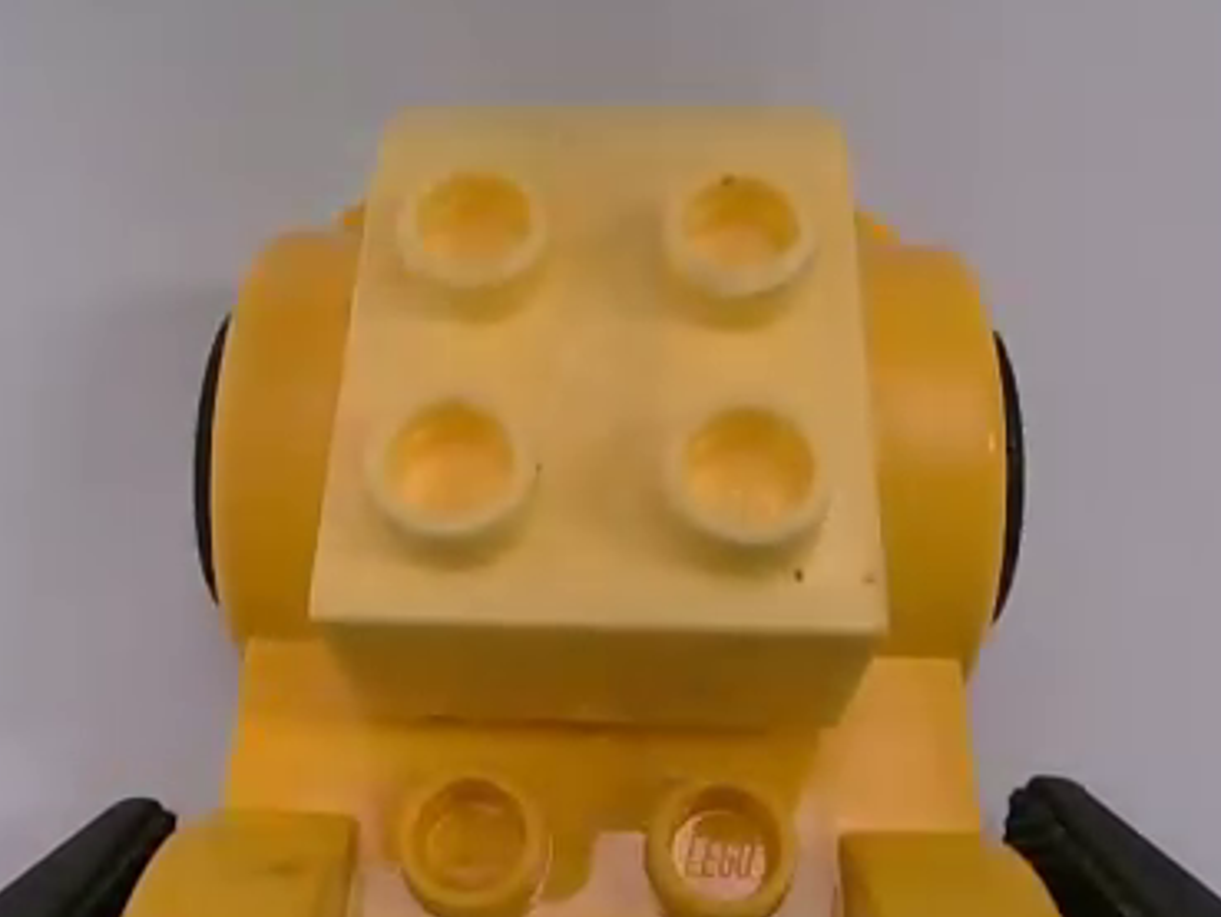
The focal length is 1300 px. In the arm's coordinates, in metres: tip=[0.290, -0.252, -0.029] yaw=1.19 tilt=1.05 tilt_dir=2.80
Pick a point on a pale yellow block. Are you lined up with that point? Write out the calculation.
Pale yellow block: at (590, 349)
Where the gripper would land, going straight down: (590, 865)
Error right in the image ≈ 0.002 m
Error up in the image ≈ 0.024 m
Image right, in the arm's axes = (cos(yaw), sin(yaw)) = (cos(1.19), sin(1.19)) = (0.372, 0.928)
Image up, in the arm's axes = (-sin(yaw), cos(yaw)) = (-0.928, 0.372)
Move = error right × image right + error up × image up = 0.002 × (0.372, 0.928) + 0.024 × (-0.928, 0.372) = (-0.022, 0.011) m
Goal = tip + move = (0.290, -0.252) + (-0.022, 0.011) = (0.268, -0.241) m
Distance to move = √((-0.022)² + 0.011²) = 0.025 m
Lined up (within 0.02 m)? 0.025 ≥ 0.02, so no
